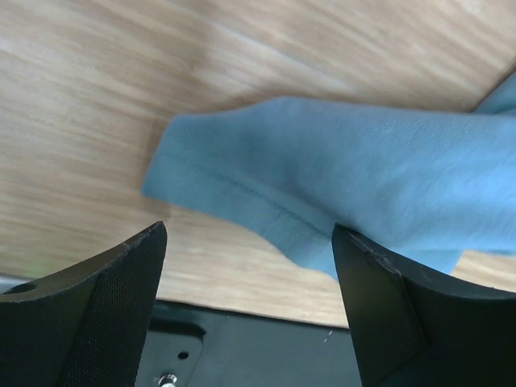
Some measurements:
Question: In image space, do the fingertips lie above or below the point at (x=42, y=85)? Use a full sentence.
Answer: In the image, the fingertips are below the point at (x=42, y=85).

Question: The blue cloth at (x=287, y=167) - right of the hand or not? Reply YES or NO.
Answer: YES

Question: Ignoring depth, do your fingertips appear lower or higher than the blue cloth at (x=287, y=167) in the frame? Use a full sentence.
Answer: In the frame, the fingertips appear lower than the blue cloth at (x=287, y=167).

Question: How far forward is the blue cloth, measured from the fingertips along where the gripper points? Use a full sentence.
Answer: The approach-axis offset between the TCP and the blue cloth is 16 millimetres.

